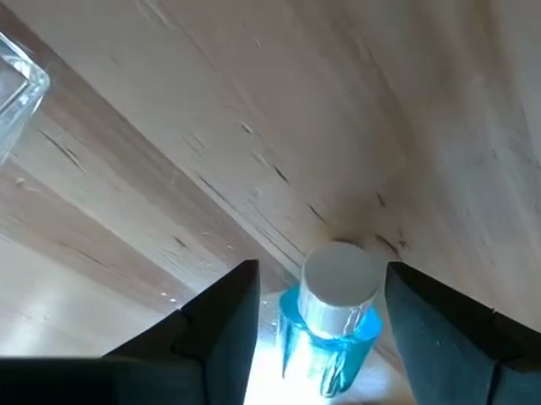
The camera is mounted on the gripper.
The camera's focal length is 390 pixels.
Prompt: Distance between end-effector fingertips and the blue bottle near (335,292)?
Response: The blue bottle near (335,292) is 1.1 centimetres away.

